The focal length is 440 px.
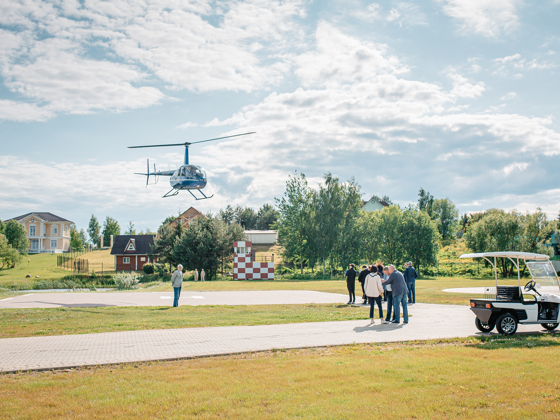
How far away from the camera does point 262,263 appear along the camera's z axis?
43.5 meters

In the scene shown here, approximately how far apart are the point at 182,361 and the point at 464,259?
54206 millimetres

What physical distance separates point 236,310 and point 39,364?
9283 mm

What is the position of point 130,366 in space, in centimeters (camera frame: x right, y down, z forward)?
(-268, 281, 803)

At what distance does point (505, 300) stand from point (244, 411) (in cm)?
810

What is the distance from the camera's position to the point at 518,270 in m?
10.0

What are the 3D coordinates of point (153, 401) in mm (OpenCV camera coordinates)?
(-1624, 2464, 5774)

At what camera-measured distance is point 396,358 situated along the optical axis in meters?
8.25

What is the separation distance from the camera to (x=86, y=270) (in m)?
58.5

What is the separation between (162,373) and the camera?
740 cm

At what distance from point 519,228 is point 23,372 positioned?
46133mm

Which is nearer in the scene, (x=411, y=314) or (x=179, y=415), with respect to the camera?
(x=179, y=415)

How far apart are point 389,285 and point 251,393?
8480 millimetres

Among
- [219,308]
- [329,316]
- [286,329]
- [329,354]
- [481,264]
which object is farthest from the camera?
[481,264]

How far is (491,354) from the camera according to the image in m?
8.42

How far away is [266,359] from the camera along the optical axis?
8340 millimetres

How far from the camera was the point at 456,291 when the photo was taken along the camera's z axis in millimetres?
25479

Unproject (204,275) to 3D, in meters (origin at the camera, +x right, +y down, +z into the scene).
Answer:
(-6.92, 6.02, 40.95)

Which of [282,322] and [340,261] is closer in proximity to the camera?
[282,322]

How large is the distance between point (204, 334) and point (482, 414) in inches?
293

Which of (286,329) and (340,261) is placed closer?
(286,329)

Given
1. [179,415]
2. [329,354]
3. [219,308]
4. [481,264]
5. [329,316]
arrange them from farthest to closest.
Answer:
[481,264] → [219,308] → [329,316] → [329,354] → [179,415]

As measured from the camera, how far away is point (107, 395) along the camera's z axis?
20.0 feet
